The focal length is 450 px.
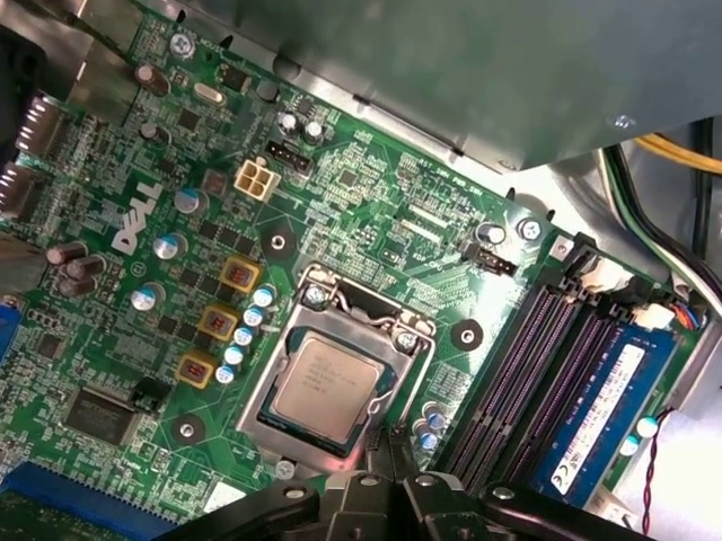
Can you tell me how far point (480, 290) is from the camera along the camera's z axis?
0.525 ft

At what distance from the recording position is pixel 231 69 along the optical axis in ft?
0.48

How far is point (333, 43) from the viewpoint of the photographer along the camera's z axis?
0.12 metres

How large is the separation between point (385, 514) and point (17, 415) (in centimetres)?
14.2

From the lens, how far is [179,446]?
0.16 m

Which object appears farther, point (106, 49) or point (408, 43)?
point (106, 49)

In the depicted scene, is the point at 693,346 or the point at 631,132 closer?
the point at 631,132

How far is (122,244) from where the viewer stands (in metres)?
0.15

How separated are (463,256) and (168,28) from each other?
0.410ft

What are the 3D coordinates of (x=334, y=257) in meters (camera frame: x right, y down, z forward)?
(-0.009, -0.006, 0.156)

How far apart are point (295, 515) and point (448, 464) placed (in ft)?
0.28

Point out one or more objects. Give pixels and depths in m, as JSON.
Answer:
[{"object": "motherboard socket", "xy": [336, 372], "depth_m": 0.154}]

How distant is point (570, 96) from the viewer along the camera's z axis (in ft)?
0.29

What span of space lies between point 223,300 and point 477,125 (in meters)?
0.10

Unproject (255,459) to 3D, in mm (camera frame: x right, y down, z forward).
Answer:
(-39, 67, 162)

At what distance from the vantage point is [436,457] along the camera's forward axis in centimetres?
16.2

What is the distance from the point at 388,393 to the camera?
0.16 m

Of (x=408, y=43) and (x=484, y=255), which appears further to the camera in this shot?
(x=484, y=255)
